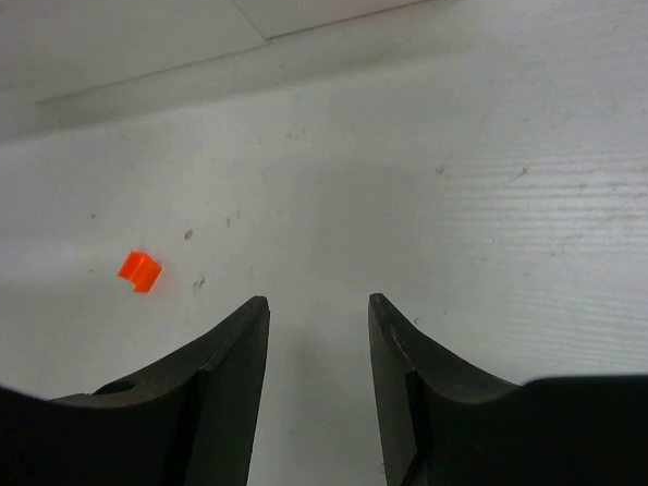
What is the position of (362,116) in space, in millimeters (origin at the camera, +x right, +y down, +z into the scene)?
(17, -58, 197)

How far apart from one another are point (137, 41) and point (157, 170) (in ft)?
0.210

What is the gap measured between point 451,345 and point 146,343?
15.4cm

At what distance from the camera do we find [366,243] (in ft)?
0.614

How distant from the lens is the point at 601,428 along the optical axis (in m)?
0.030

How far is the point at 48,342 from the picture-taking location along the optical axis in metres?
0.251

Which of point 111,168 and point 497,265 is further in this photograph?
point 111,168

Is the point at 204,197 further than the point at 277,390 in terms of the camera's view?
Yes

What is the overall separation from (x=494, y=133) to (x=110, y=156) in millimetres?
210

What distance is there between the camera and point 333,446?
0.180 metres

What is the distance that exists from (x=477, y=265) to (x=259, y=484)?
13.5 centimetres

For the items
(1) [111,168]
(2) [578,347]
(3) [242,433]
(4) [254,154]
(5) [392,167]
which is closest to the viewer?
(3) [242,433]

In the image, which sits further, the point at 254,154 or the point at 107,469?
the point at 254,154

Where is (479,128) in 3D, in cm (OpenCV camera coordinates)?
(6.4, -4.7, 17.6)

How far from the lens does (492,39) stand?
0.179 m

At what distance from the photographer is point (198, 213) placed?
0.732 feet

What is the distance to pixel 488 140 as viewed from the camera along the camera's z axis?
174mm

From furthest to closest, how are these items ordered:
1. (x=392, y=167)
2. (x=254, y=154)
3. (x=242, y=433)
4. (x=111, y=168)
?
(x=111, y=168) → (x=254, y=154) → (x=392, y=167) → (x=242, y=433)

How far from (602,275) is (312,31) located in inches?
6.63

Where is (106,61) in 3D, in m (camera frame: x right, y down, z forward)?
(-0.116, -0.096, 0.230)

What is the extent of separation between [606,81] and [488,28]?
0.169 feet

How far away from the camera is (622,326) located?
5.82 inches

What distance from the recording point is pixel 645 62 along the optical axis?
157 mm
